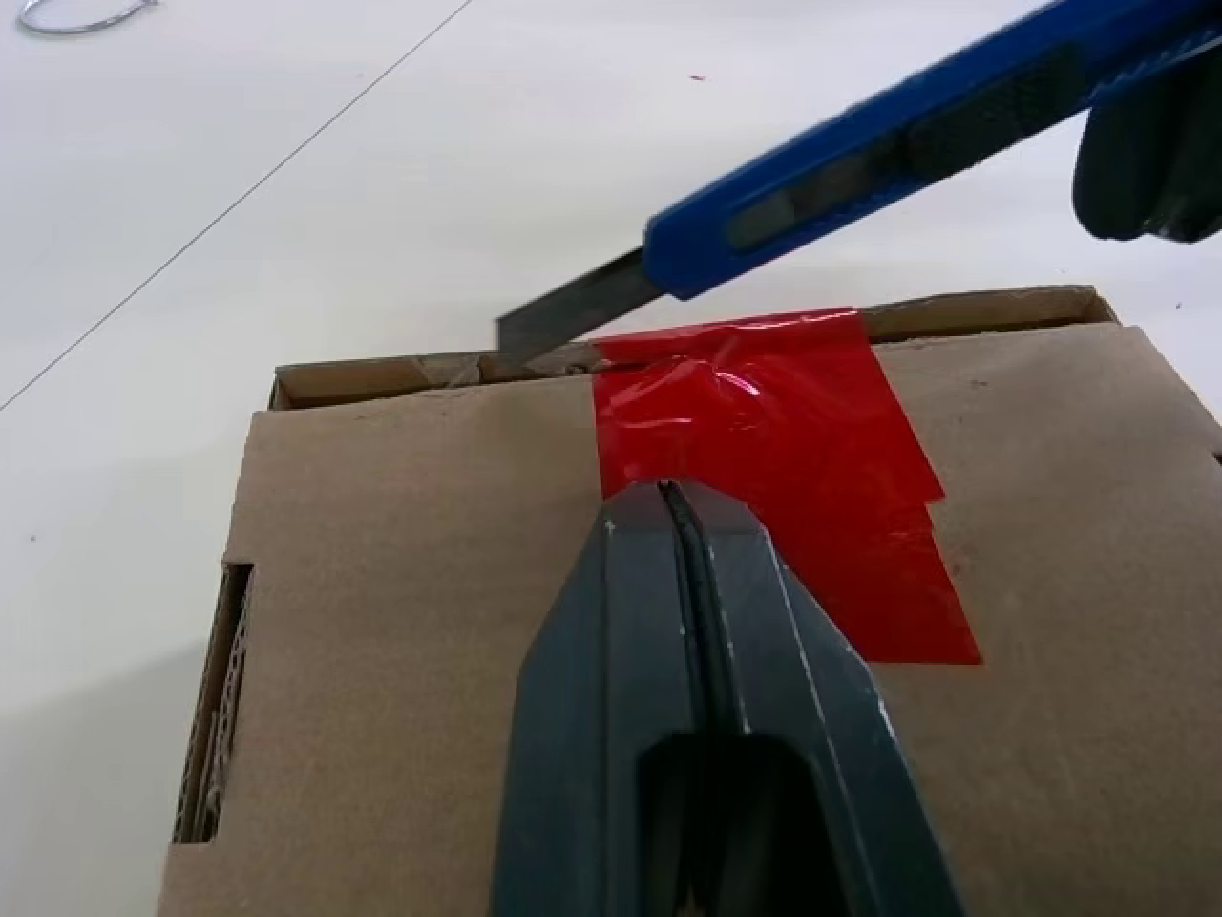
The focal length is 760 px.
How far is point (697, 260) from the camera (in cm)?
10.9
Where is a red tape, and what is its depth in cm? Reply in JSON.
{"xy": [774, 409], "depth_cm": 11.7}
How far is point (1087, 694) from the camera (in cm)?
8.8
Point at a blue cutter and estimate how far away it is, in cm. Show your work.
Pixel: (1075, 52)
Edges: (832, 119), (876, 210)
Apparent span = sqrt((876 - 832)^2 + (210 - 119)^2) = 101 px
Real span ≈ 1.3 cm
Depth = focal length * real span / apparent span = 760 * 1.3 / 101 = 9.8 cm
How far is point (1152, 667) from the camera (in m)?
0.090
